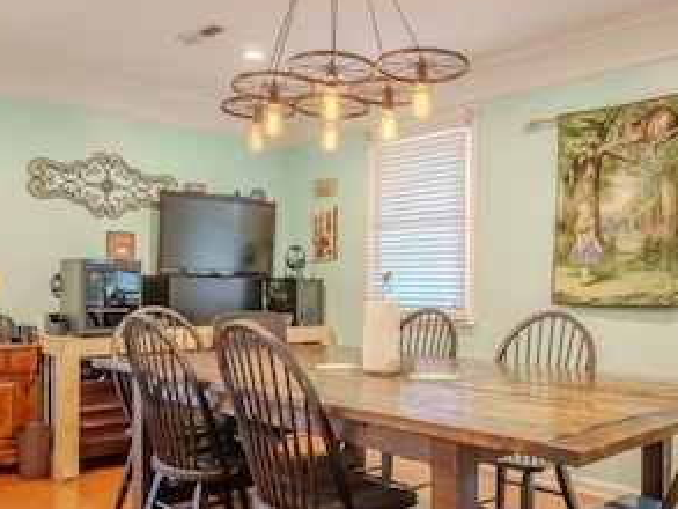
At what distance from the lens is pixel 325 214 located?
18.3 ft

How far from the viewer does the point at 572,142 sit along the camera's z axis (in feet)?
12.8

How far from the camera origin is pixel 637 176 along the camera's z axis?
3614mm

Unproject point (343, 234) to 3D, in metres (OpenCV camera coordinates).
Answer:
(0.05, -0.14, 5.43)

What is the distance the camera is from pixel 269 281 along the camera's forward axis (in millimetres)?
5433

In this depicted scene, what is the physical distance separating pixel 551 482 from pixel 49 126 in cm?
381

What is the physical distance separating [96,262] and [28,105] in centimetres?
113

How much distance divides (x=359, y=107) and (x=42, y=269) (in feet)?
8.41

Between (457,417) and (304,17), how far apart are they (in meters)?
2.60

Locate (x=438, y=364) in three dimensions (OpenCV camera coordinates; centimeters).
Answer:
(43, 47, 300)

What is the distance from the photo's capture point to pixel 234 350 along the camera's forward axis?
2.24 metres

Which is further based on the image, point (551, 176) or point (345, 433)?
point (551, 176)

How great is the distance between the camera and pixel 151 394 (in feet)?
9.05

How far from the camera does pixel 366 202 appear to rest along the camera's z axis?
206 inches

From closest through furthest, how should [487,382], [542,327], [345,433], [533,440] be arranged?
[533,440], [345,433], [487,382], [542,327]

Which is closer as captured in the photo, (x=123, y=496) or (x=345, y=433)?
(x=345, y=433)

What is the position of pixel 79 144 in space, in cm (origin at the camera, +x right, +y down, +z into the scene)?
(-170, -72, 486)

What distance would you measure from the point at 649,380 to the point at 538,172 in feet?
5.94

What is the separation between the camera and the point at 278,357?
2.08 m

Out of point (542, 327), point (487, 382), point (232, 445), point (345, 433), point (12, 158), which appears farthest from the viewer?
point (12, 158)

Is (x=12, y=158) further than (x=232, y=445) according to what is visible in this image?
Yes

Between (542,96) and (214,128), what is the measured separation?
253cm

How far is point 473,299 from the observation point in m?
4.42
